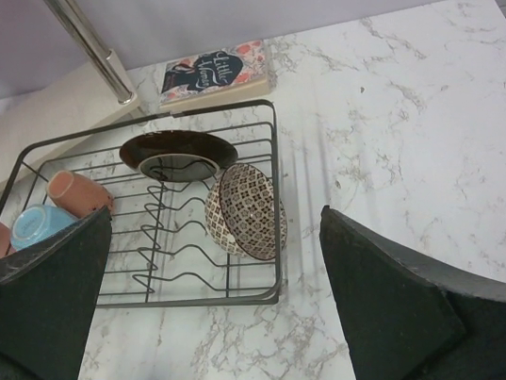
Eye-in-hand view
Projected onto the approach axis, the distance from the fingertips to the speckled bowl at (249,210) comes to 18.5 cm.
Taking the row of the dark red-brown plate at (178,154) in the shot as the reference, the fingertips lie below it.
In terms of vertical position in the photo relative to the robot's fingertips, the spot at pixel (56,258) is further down.
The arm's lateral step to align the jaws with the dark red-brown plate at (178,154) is 4.6 cm left.
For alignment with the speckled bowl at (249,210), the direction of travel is right.
